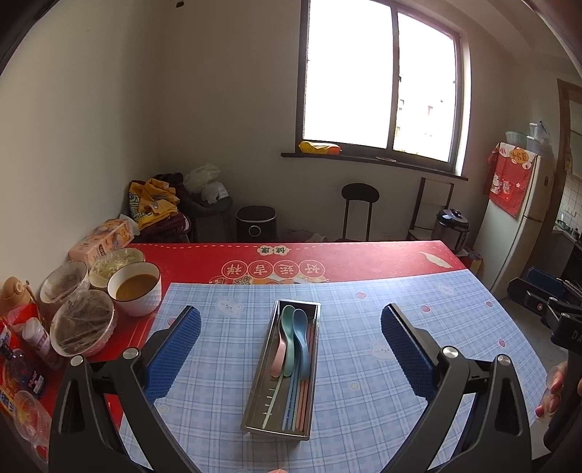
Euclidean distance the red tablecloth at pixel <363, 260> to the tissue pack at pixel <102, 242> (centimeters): 86
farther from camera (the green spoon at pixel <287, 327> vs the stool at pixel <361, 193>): stool
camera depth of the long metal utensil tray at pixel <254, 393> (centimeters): 28
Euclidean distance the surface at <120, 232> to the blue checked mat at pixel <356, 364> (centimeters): 83
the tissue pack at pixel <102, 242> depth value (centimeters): 55
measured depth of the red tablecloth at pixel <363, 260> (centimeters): 67
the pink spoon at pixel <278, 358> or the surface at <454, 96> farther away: surface at <454, 96>
